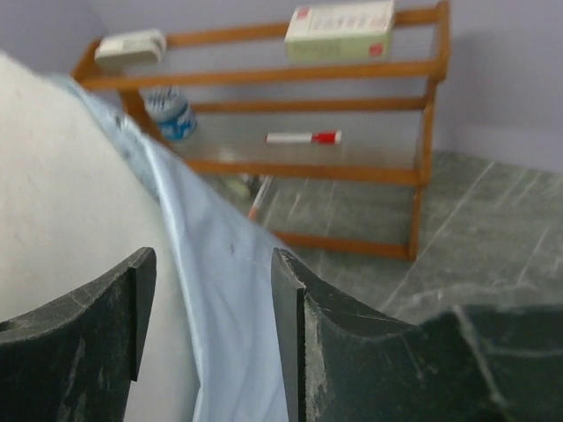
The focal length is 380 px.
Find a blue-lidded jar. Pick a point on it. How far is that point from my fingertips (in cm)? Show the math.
Where the fingertips would meet: pixel (213, 257), depth ≈ 14.9 cm
Blue-lidded jar: pixel (167, 105), depth ≈ 58.8 cm
Ahead = object depth - fingertip depth = 58.8 - 14.9 = 43.9 cm
Right of the fingertips ≈ -8.7 cm
Down from the fingertips ≈ -17.8 cm
Total distance = √(ahead² + right² + down²) = √(43.9² + (-8.7)² + (-17.8)²) = 48.2 cm
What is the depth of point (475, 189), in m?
0.60
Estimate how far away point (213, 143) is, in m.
0.62
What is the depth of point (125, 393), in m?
0.10
